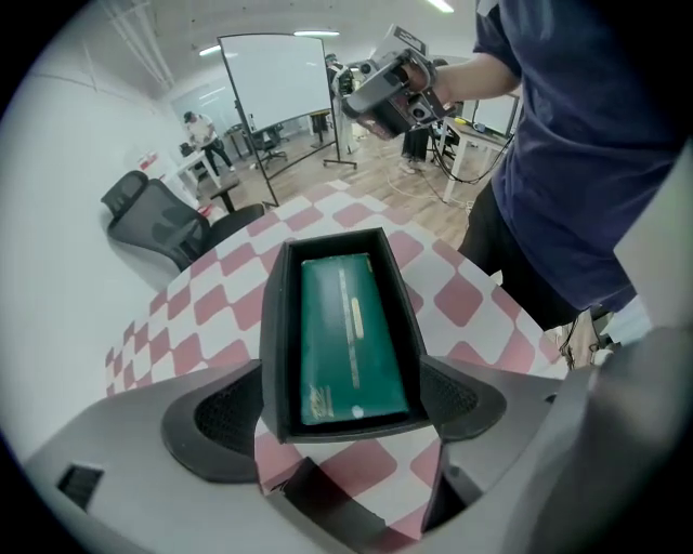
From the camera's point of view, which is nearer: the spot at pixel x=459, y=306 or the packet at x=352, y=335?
packet at x=352, y=335
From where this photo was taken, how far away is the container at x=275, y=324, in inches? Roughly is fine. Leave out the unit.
5
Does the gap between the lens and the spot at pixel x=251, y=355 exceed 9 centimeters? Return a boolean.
true
